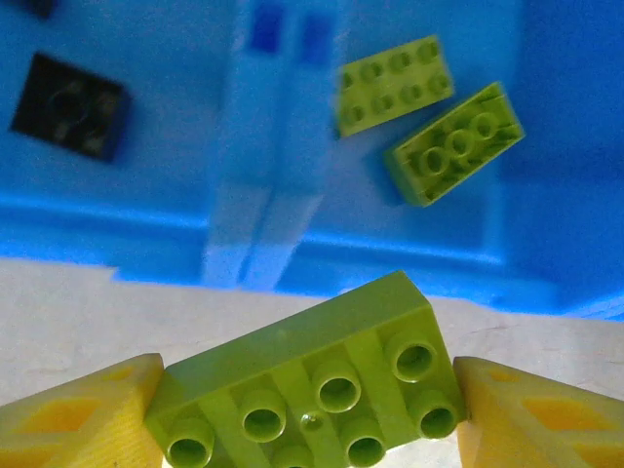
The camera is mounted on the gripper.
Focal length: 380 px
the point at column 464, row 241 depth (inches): 8.3
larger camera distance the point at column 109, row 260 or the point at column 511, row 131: point at column 511, row 131
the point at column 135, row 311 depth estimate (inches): 7.1
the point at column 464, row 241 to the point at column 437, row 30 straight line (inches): 4.4
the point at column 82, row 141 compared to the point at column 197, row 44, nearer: point at column 82, row 141
